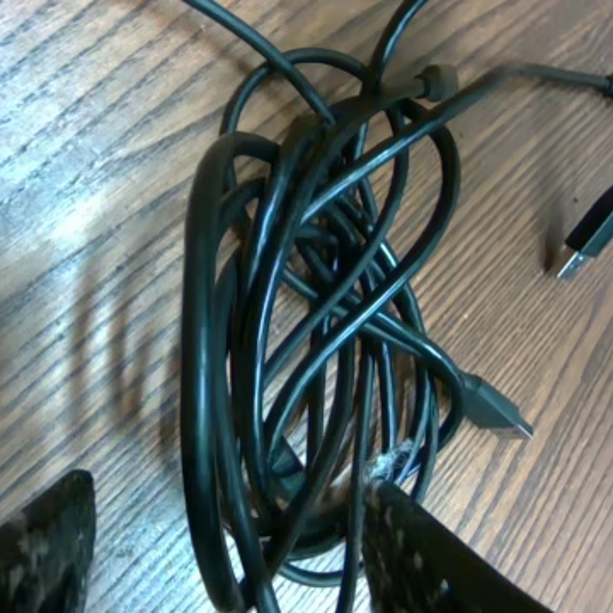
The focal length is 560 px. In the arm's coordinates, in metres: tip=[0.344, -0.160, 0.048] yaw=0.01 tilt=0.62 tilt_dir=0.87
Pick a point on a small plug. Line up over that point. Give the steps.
Small plug: at (492, 411)
Going straight down, the gripper lands at: (221, 494)
Gap right in the picture ~ 0.127 m
Gap up in the picture ~ -0.002 m
Picture right, in the arm's axes = (cos(yaw), sin(yaw)) = (cos(0.01), sin(0.01)) = (1.000, 0.010)
Picture up, in the arm's axes = (-sin(yaw), cos(yaw)) = (-0.010, 1.000)
Move = gap right * picture right + gap up * picture up = 0.127 * (1.000, 0.010) + (-0.002) * (-0.010, 1.000) = (0.127, -0.001) m
Goal = tip + move = (0.344, -0.160) + (0.127, -0.001) = (0.471, -0.161) m
Distance to move = sqrt(0.127**2 + (-0.001)**2) = 0.127 m
Lined up before moving (within 0.02 m)? 0.127 >= 0.02, so no
